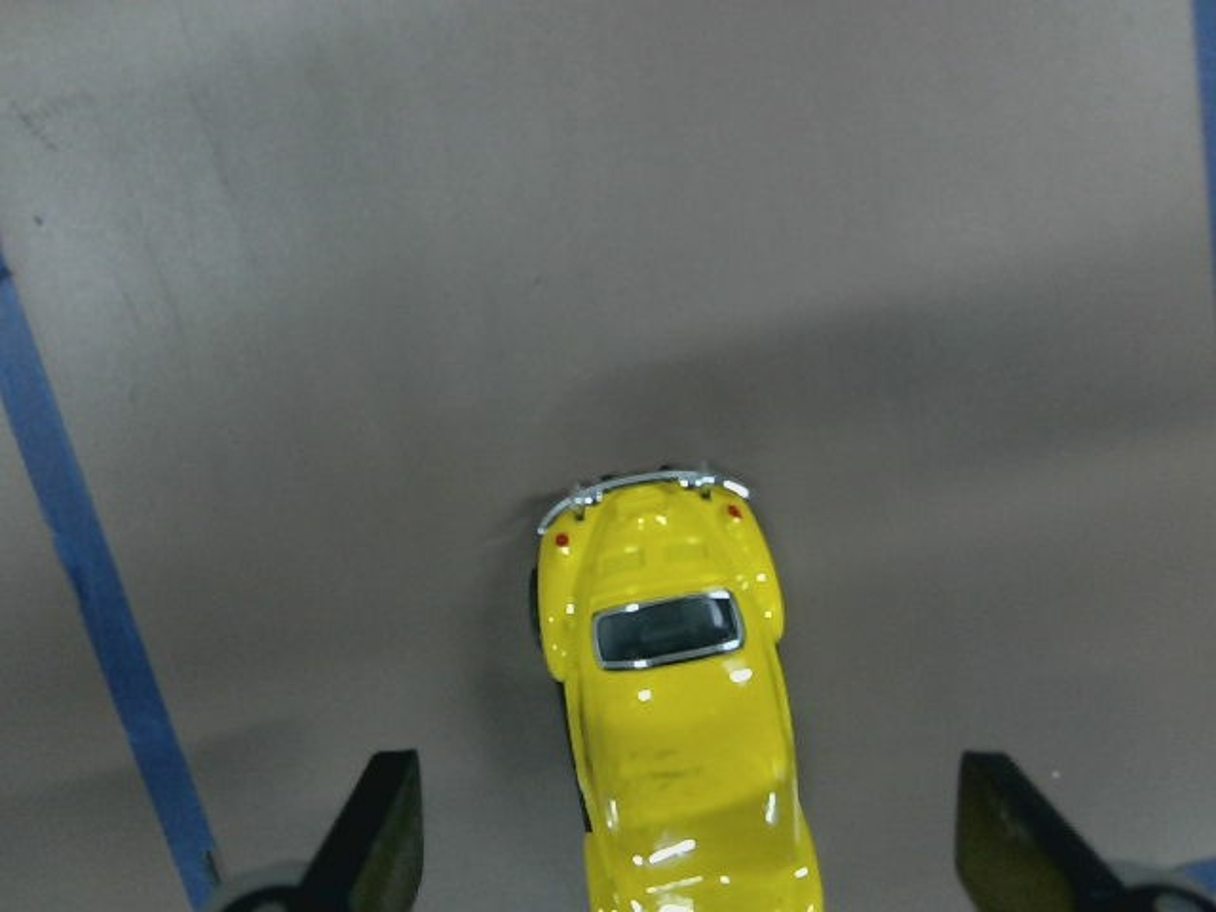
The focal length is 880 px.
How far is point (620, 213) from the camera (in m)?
0.168
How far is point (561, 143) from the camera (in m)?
0.165
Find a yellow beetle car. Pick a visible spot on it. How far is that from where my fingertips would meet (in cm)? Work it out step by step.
Where the fingertips would meet: at (681, 774), depth ≈ 16.0 cm
Yellow beetle car: at (656, 597), depth ≈ 15.4 cm
Ahead = object depth - fingertip depth = 15.4 - 16.0 = -0.6 cm
Right of the fingertips ≈ -0.5 cm
Down from the fingertips ≈ -3.3 cm
Straight-line distance = √(ahead² + right² + down²) = √((-0.6)² + (-0.5)² + (-3.3)²) = 3.4 cm
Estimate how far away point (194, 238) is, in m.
0.166
